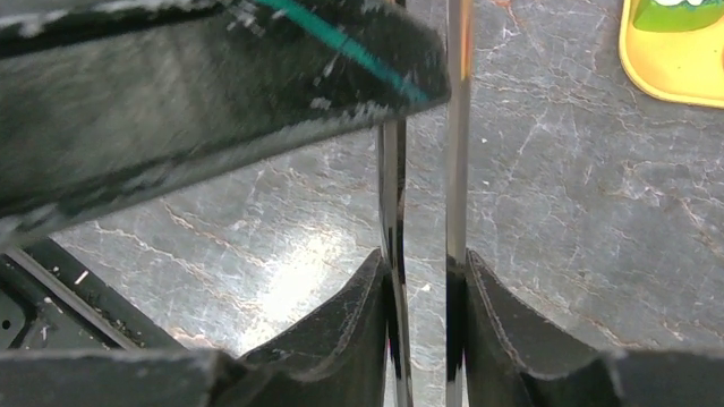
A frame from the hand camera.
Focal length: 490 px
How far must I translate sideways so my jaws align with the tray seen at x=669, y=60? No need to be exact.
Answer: 6 inches right
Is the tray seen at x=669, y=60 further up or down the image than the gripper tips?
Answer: up
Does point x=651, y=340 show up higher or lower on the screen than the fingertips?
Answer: lower
